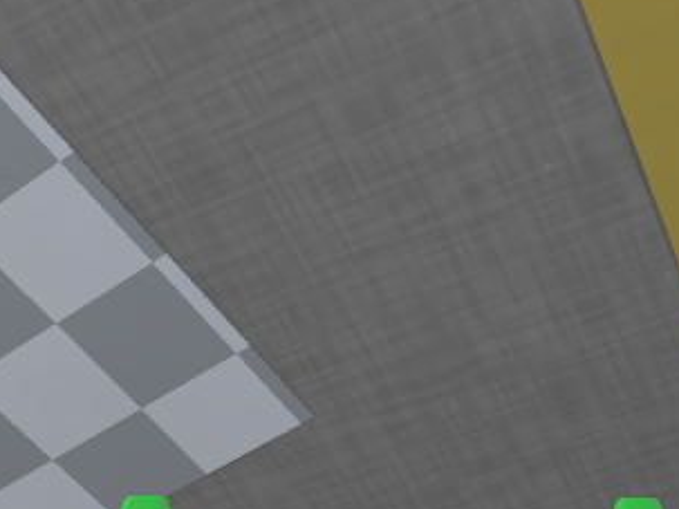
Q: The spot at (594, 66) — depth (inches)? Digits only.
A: 12.5
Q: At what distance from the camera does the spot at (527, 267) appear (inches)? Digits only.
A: 14.2
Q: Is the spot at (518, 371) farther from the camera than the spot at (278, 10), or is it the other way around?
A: spot at (518, 371)
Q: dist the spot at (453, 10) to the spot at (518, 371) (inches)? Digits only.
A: 6.1
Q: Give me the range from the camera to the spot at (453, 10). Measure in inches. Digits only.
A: 12.3
